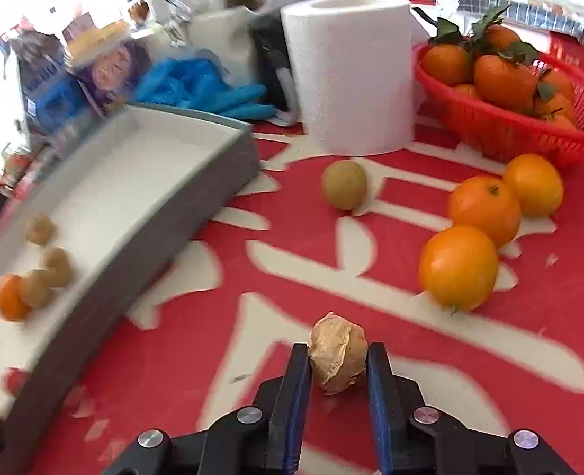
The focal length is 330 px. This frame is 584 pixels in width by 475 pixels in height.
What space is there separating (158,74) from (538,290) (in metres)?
0.331

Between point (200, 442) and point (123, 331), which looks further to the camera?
point (123, 331)

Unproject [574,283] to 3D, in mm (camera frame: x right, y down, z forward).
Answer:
(139, 20, 117)

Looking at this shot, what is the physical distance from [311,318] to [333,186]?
0.221 feet

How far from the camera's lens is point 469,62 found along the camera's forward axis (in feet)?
0.563

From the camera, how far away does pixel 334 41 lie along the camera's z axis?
15.2 centimetres

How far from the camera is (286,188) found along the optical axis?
0.201m

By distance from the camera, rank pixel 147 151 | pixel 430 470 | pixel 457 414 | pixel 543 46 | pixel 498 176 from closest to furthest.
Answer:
pixel 430 470 → pixel 457 414 → pixel 498 176 → pixel 147 151 → pixel 543 46

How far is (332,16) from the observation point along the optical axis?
0.464 feet

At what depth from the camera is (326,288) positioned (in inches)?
5.87

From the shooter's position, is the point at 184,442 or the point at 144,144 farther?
the point at 144,144

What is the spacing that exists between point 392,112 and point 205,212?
5.05 inches

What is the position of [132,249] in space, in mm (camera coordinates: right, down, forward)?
(-85, 5, 160)

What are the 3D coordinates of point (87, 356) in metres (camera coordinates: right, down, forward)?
(-0.121, 0.063, 0.153)

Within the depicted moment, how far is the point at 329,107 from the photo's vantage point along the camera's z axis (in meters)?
0.187

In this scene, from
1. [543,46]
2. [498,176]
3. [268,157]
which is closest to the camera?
[498,176]

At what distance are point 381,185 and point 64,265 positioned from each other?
214mm

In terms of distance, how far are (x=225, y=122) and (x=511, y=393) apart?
0.705 feet

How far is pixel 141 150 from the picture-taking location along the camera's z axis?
27.4 cm

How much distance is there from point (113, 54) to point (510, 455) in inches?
15.77

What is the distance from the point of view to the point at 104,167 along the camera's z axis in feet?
0.916

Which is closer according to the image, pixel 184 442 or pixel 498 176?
pixel 184 442

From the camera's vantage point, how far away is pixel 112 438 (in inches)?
4.76
